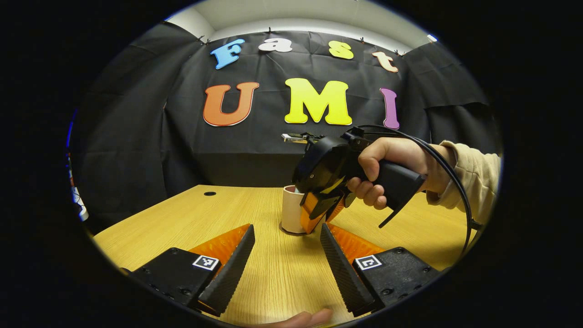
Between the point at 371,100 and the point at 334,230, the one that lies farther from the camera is the point at 371,100.
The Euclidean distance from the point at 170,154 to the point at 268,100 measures 0.593 meters.
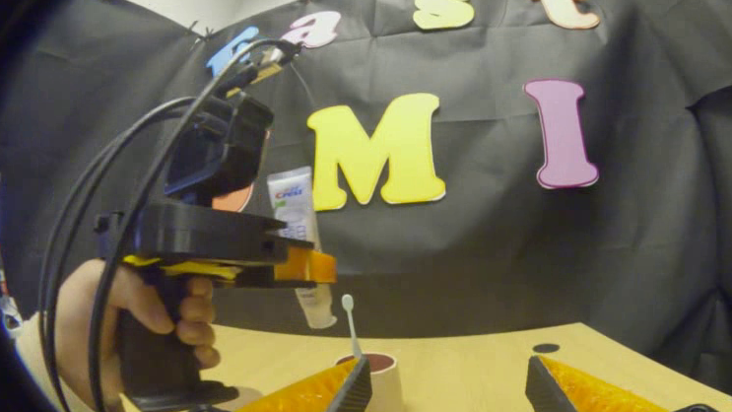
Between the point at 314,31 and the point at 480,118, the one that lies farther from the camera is the point at 314,31.
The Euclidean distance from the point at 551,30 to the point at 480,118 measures 0.414 meters.
